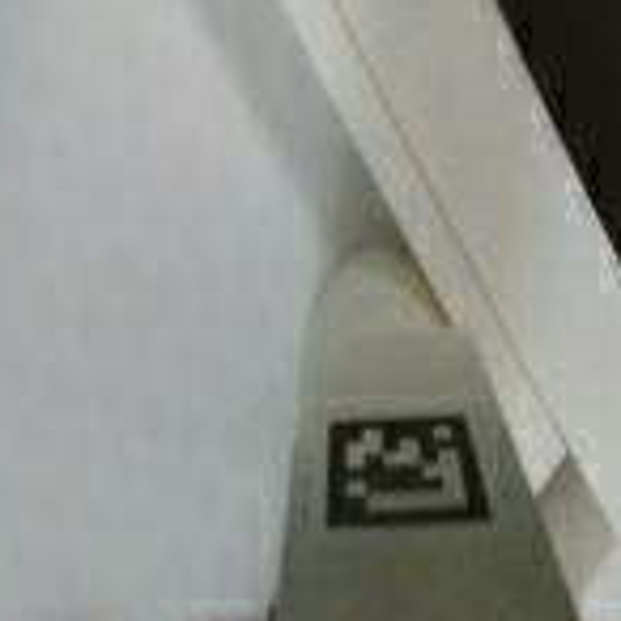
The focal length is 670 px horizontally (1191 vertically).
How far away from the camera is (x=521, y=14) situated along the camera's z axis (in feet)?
0.464

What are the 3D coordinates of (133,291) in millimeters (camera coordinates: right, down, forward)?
(-38, -2, 149)

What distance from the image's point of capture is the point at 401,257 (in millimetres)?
144

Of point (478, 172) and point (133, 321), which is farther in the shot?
point (133, 321)

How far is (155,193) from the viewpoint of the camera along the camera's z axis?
14.5 cm

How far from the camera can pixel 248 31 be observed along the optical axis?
5.49 inches

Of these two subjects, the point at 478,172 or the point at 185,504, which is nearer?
the point at 478,172

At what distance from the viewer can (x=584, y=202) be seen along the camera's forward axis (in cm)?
11.9

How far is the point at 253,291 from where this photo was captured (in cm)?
14.8

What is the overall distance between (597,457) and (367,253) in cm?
5.2

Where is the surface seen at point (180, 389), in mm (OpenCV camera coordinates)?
(-29, 10, 152)

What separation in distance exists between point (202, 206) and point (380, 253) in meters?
0.039

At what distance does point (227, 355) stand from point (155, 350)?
0.016 m

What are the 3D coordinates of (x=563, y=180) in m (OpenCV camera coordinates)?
(0.046, -0.013, 0.118)

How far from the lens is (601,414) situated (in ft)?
0.413

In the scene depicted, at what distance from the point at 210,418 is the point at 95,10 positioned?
54 mm

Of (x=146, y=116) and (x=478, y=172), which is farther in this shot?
(x=146, y=116)

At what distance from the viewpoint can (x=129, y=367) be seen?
152mm

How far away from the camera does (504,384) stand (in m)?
0.126

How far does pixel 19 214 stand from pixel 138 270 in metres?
0.025
